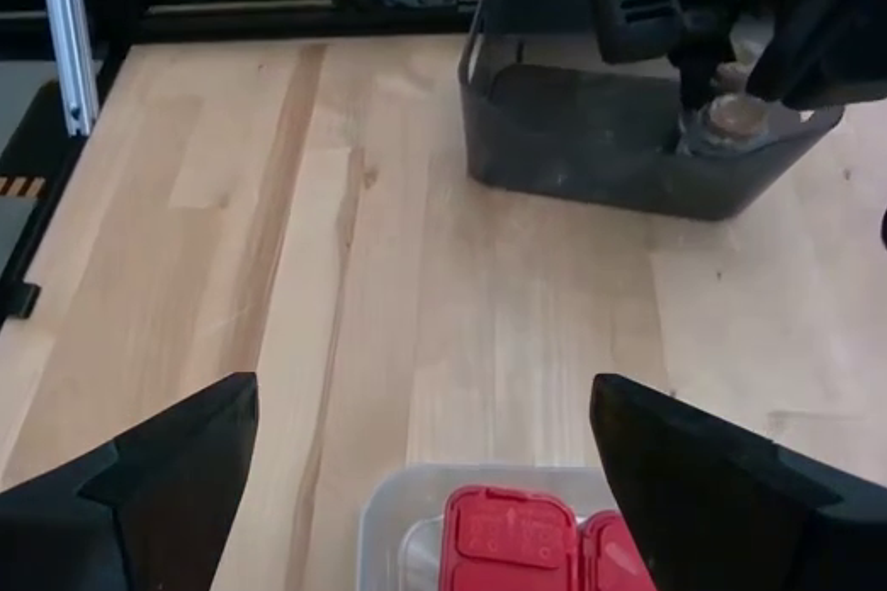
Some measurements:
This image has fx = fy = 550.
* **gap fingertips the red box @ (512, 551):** 0.117 m.
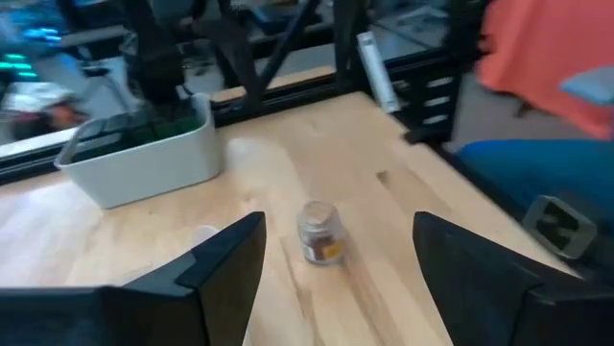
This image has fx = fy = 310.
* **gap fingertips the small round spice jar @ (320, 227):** 0.173 m.
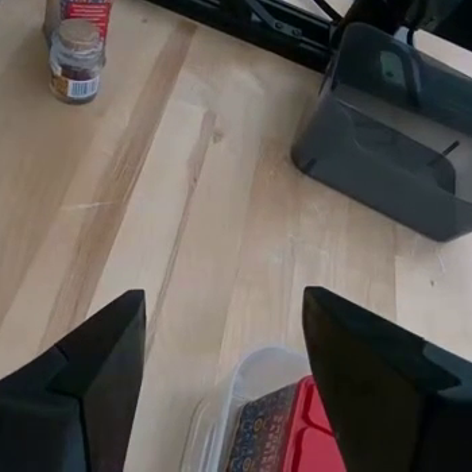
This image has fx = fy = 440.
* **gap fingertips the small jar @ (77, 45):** 0.282 m.
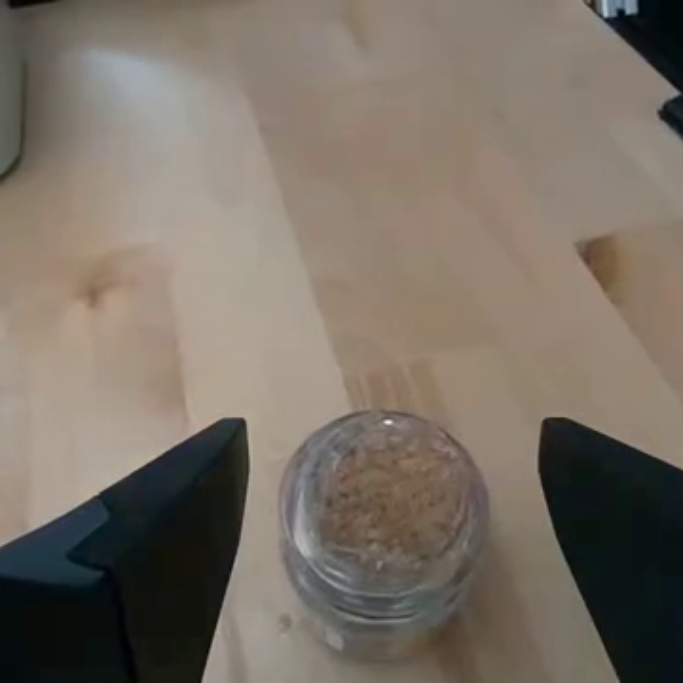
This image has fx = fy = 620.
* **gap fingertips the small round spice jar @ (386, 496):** 0.007 m.
